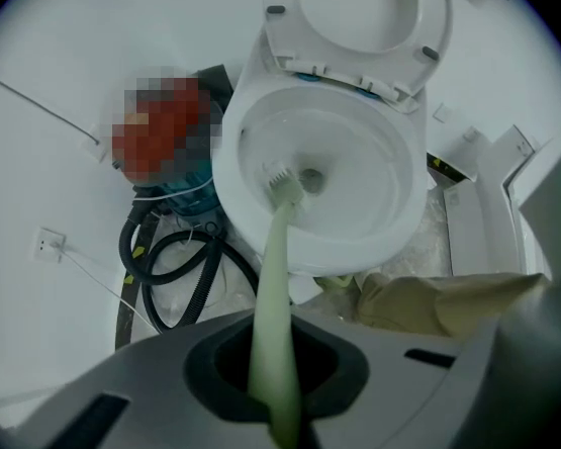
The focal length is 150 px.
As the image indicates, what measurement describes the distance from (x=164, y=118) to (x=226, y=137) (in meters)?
0.177

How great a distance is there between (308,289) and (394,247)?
30.8cm

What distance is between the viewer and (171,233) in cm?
54.6

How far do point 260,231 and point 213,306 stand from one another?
0.468 m

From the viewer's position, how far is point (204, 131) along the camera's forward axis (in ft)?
0.985

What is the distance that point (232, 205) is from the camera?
17.3cm

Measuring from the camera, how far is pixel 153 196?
31.6 cm

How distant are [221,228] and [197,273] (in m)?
0.197

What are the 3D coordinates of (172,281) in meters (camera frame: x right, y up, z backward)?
(-0.385, -0.202, -0.445)

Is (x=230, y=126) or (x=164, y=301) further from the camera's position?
(x=164, y=301)

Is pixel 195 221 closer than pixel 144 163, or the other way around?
pixel 144 163

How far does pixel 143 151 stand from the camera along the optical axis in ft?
0.730

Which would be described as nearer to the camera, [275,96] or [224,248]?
[275,96]

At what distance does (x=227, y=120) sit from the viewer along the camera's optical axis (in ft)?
0.730

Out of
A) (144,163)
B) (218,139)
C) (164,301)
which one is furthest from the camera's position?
(164,301)

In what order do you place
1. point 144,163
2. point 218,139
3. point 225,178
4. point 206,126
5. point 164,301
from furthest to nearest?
point 164,301
point 206,126
point 144,163
point 218,139
point 225,178

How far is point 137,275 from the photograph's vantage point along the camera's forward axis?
32.5 cm

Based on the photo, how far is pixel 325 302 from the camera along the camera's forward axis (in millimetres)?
478

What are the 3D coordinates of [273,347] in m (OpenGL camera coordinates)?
(-0.003, -0.070, -0.071)

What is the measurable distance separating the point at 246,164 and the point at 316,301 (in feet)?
1.533

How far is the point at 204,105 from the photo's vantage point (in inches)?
11.60

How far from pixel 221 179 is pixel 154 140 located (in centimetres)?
21.8

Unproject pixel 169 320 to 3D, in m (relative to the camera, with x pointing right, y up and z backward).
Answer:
(-0.426, -0.368, -0.435)
